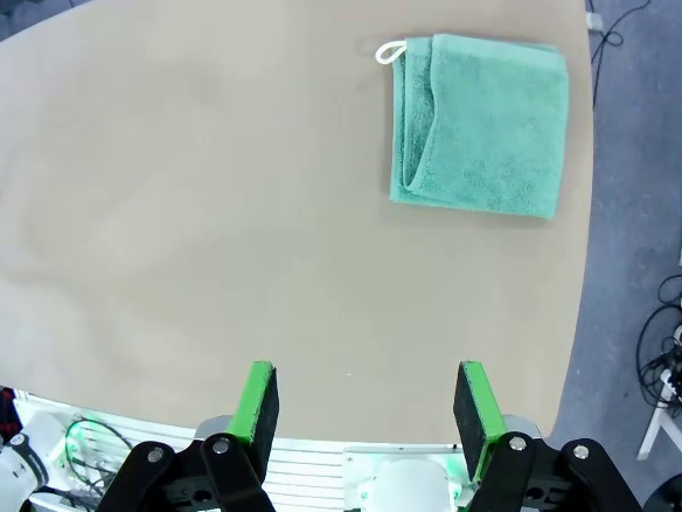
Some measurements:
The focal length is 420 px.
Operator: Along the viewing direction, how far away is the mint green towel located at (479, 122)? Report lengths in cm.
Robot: 38.2
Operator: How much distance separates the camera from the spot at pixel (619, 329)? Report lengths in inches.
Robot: 52.5
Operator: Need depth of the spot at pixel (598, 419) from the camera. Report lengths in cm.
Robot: 142.9
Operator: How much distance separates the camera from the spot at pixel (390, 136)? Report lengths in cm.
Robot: 42.6
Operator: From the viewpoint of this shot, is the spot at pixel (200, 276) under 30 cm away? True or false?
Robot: False.
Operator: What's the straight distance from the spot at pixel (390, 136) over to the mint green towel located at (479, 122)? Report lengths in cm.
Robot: 9.3
